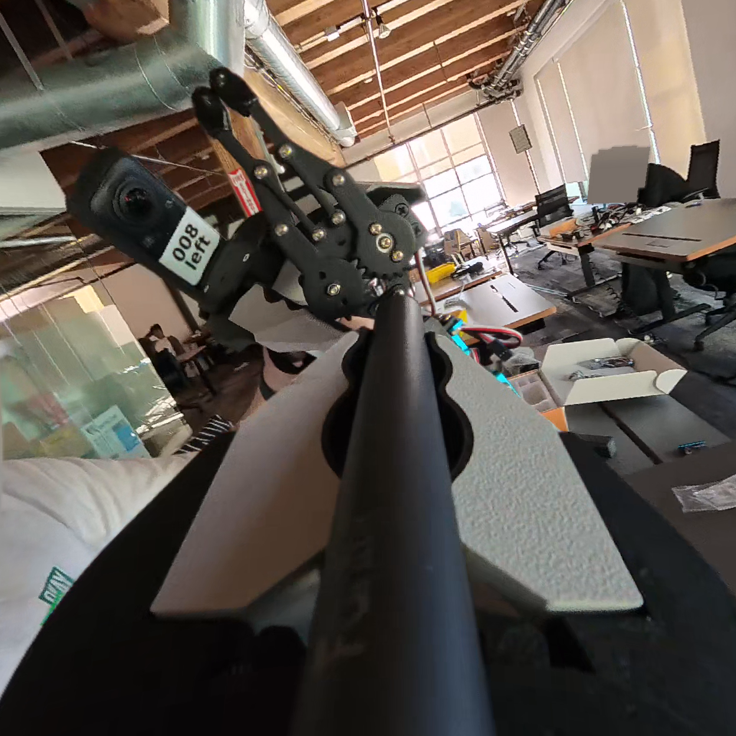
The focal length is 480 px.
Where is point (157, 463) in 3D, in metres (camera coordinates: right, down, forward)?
(-0.186, 0.086, 0.440)

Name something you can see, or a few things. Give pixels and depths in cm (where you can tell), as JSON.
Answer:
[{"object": "black screwdriver", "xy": [392, 515], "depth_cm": 6.1}, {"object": "open white box", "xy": [613, 374]}]

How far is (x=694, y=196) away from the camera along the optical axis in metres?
4.01

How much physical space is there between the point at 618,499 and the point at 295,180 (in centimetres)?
16.9

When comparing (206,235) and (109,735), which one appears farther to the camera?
(206,235)

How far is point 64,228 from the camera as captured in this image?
4.50 metres

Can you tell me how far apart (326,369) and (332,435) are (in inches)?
0.93

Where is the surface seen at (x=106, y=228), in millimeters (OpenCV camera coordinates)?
(-136, -73, 264)

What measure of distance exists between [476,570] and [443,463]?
16mm

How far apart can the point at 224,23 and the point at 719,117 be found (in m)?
4.62

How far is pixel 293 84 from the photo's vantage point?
14.092 feet

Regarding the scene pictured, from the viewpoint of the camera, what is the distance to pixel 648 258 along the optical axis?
2.63 meters

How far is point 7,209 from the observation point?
126.21 inches

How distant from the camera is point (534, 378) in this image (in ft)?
5.22

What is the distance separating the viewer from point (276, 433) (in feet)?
0.31

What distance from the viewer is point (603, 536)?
0.07m
